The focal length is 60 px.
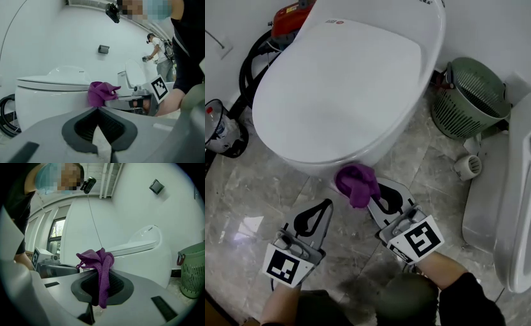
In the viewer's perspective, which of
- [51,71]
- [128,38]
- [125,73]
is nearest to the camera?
[51,71]

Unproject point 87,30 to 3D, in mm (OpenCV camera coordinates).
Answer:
(-273, -1026, 981)

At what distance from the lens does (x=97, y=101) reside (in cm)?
17.2

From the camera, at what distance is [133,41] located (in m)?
1.330

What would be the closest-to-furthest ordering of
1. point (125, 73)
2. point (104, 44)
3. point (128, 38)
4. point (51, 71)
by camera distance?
point (51, 71), point (125, 73), point (104, 44), point (128, 38)

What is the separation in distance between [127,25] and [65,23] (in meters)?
1.685

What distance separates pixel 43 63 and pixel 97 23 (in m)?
1.391

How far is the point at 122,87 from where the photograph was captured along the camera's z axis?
777 millimetres

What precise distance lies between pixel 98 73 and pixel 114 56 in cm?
47.1

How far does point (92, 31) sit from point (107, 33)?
0.335m

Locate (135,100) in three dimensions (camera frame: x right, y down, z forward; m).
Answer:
(0.094, 0.055, 0.165)

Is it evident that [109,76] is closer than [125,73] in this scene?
No

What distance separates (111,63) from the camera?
1.080 m

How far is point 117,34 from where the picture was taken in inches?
46.72

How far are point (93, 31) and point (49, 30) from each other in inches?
36.59

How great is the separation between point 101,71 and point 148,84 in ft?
2.894

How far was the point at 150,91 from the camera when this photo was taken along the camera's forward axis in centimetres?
15.3

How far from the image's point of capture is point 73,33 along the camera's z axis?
890 mm

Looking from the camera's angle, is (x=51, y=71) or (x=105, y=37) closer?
(x=51, y=71)

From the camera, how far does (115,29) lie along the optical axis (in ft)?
3.924

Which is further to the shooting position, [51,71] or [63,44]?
[63,44]

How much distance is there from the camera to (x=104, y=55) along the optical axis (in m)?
1.045

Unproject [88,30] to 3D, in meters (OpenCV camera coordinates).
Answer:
(-0.265, -1.015, 0.983)
